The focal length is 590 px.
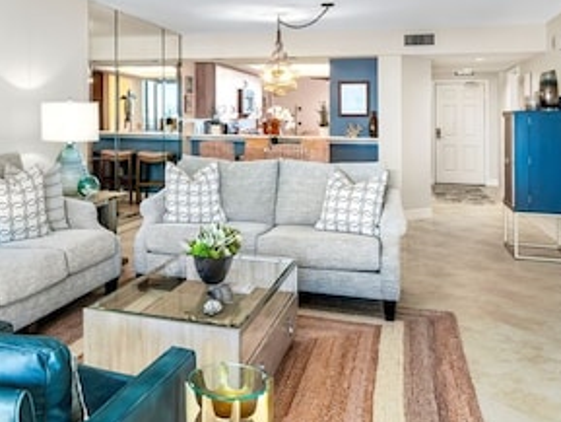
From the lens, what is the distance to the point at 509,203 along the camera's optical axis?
240 inches

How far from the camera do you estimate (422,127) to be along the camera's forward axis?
8.21 m

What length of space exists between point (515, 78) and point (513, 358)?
680 cm

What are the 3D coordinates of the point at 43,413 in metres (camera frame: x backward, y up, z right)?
(-1.22, -0.41, -0.49)

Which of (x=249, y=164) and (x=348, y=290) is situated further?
(x=249, y=164)

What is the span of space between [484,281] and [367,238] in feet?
4.76

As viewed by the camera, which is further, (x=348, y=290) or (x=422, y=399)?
(x=348, y=290)

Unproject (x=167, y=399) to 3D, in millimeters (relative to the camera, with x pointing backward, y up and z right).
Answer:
(-1591, -485, -302)

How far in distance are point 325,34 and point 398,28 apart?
0.90 meters

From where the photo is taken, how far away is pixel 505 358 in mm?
3445

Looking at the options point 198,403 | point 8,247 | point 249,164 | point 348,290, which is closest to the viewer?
point 198,403

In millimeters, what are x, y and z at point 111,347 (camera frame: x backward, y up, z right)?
(-2608, -589, -751)

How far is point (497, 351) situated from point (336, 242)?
1082 mm

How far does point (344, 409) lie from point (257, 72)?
32.7 ft

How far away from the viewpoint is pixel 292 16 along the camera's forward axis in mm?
6268

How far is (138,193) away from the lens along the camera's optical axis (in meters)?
6.70

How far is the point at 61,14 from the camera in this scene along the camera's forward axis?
4810mm

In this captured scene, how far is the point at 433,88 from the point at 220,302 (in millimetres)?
8891

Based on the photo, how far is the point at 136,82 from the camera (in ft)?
21.1

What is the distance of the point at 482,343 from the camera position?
3648mm

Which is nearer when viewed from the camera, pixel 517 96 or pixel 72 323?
pixel 72 323

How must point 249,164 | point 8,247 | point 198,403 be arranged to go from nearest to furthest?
point 198,403 → point 8,247 → point 249,164

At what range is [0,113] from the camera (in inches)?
164
